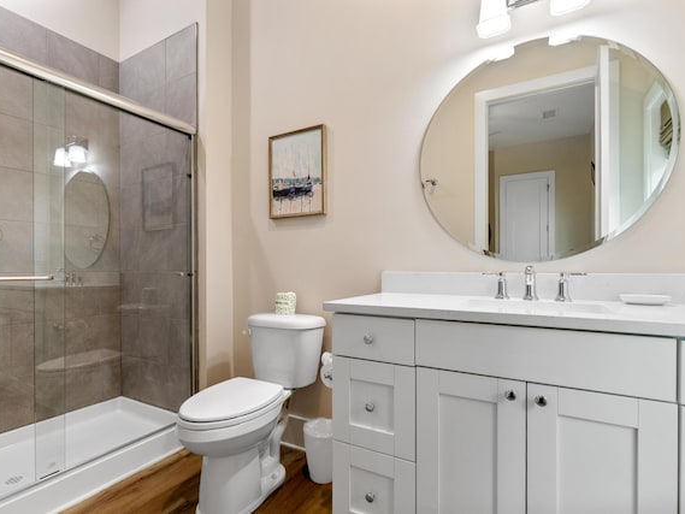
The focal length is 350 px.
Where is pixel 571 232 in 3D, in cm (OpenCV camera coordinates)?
(86, -9, 134)

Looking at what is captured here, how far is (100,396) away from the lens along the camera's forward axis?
2.10 m

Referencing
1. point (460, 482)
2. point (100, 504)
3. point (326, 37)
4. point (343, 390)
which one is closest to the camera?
point (460, 482)

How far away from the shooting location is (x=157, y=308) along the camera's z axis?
7.04 ft

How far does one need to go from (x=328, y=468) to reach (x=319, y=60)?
203 centimetres

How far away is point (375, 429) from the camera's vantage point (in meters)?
1.18

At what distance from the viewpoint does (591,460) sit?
2.92 ft

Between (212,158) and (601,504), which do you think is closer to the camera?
(601,504)

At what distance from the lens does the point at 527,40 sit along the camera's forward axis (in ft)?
4.57

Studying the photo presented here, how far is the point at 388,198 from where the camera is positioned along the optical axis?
5.51 ft

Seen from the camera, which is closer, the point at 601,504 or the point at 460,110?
the point at 601,504

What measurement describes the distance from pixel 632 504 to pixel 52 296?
8.24ft

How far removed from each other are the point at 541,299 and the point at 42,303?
94.3 inches

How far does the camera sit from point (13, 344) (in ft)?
5.93

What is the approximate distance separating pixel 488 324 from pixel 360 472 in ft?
2.23

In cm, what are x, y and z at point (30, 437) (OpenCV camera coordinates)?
(-168, 97, 185)

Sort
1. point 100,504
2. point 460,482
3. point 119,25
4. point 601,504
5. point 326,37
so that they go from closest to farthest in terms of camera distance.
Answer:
point 601,504, point 460,482, point 100,504, point 326,37, point 119,25

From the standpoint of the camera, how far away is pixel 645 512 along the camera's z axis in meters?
0.84

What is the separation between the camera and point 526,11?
1397 mm

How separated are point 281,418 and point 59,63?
8.46ft

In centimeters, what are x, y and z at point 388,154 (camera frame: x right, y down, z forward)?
(22, -49, 168)

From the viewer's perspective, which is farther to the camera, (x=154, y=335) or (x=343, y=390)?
(x=154, y=335)

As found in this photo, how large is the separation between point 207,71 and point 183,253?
107 cm
